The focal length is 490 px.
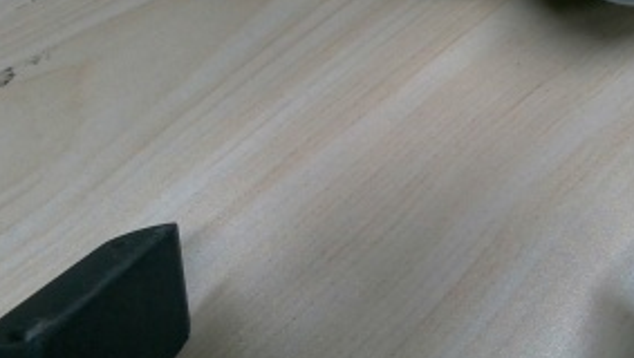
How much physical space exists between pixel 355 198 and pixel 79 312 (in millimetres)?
64

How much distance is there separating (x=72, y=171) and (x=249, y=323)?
0.059 metres

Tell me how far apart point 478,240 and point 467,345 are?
23 mm

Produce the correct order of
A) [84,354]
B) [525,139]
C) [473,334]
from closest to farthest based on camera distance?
[84,354], [473,334], [525,139]

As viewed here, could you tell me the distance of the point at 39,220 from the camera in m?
0.119

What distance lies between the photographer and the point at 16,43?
0.148m

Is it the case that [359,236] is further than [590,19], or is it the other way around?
[590,19]

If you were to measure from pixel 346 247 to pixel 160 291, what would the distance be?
0.041m

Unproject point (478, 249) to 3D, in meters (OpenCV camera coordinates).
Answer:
(0.036, 0.016, 0.103)

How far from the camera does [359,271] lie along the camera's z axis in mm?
104

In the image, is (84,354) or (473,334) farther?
(473,334)

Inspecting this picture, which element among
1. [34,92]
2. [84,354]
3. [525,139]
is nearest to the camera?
[84,354]

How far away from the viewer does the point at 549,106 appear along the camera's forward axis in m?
0.119

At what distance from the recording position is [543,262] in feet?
0.327

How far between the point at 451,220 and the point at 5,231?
10.1 cm

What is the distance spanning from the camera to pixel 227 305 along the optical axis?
0.341ft

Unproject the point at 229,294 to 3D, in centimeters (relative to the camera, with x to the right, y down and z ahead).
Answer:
(-1.8, 2.5, 10.5)

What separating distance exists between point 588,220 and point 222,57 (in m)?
0.102

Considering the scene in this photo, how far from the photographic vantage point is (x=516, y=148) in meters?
0.114

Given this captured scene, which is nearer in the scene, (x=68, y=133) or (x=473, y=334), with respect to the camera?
(x=473, y=334)

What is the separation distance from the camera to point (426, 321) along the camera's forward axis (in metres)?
0.097

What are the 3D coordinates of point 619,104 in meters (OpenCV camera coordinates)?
(0.078, -0.020, 0.117)

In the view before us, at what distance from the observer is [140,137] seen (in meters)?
0.128
